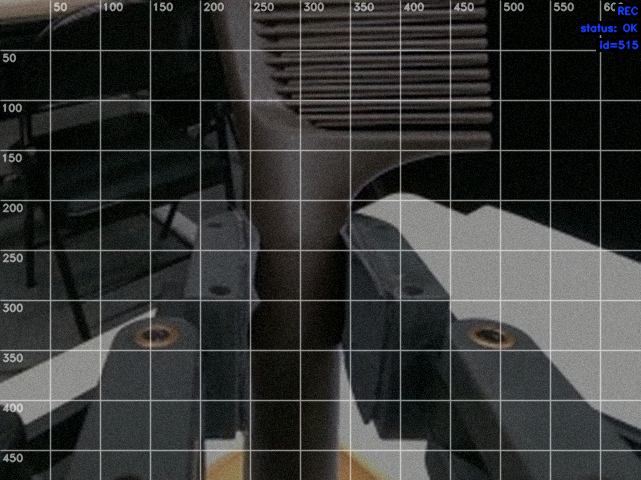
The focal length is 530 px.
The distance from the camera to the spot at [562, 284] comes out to 45.5 cm.
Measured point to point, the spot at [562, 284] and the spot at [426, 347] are 41.3 cm apart.
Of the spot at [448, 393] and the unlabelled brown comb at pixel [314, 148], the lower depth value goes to the spot at [448, 393].
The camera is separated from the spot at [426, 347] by 8.3 cm.
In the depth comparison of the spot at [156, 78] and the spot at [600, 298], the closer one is the spot at [600, 298].
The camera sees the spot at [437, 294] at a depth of 8.2 cm.
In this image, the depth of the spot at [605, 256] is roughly 49.7 cm.
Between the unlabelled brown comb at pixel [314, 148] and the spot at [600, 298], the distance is 41.1 cm.
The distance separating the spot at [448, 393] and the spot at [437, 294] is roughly 1.5 cm.
